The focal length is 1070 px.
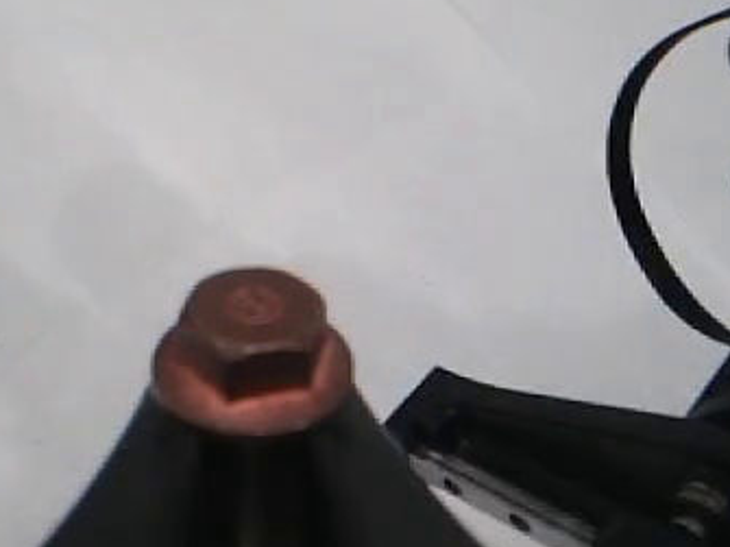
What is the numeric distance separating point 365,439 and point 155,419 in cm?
2.0

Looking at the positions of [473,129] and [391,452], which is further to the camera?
[473,129]

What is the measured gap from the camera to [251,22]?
0.585 metres

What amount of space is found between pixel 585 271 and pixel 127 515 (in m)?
0.568

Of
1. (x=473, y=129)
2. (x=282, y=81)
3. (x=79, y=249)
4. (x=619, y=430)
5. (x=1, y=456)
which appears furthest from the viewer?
(x=473, y=129)

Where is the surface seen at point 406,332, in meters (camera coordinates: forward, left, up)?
(0.498, -0.018, -0.026)

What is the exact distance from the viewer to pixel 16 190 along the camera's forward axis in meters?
0.401

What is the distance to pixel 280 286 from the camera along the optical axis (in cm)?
10.0

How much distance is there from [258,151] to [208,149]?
0.031 m

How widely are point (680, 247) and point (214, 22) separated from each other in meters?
0.349

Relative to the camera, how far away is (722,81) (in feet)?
2.303

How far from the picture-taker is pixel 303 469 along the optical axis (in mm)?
99

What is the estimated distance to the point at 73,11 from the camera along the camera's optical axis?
491 millimetres

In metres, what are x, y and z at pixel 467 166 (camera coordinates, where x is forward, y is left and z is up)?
(0.633, -0.059, 0.062)

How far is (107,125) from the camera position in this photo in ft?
1.503

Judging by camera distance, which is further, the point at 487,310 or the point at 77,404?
the point at 487,310

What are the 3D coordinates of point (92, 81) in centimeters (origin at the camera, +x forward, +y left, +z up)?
(46.9, 12.2, 8.6)

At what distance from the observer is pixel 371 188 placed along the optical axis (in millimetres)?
556

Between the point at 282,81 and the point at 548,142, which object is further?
the point at 548,142

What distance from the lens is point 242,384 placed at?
0.308 ft

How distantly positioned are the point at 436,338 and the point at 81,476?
208mm

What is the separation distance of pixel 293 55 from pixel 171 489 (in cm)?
51.9

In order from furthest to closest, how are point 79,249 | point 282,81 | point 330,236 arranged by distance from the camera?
point 282,81 > point 330,236 > point 79,249
